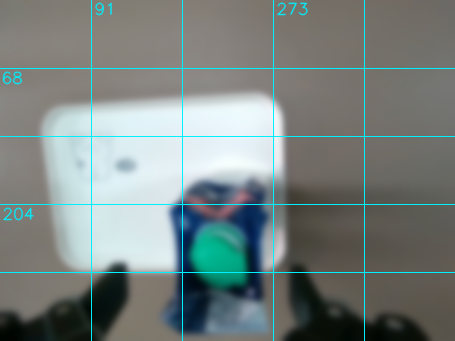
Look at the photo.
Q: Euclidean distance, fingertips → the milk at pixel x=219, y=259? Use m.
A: That's about 0.009 m.
